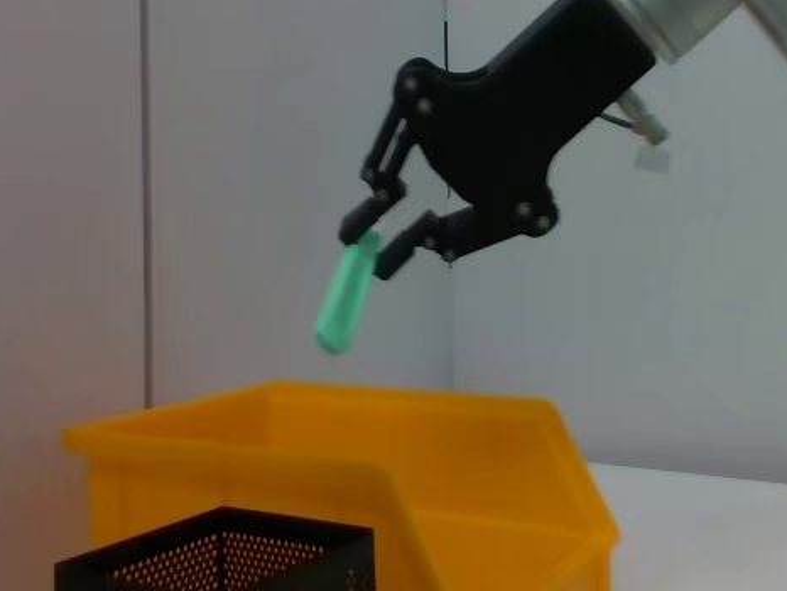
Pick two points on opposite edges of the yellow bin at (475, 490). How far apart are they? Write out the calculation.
Actual size ≈ 23.5 cm
Opposite edges: (89, 468), (605, 505)
Size in the image = √((605 − 89)² + (505 − 468)²) = 517 px
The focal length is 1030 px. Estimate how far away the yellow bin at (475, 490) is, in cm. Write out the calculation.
Distance = focal length × actual size ÷ size in the image = 1030 × 23.5 ÷ 517 = 46.8 cm
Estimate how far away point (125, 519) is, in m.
0.462
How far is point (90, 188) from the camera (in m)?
0.548
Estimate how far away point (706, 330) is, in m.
0.854
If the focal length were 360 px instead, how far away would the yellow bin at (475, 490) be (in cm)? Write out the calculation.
Distance = focal length × actual size ÷ size in the image = 360 × 23.5 ÷ 517 = 16.4 cm
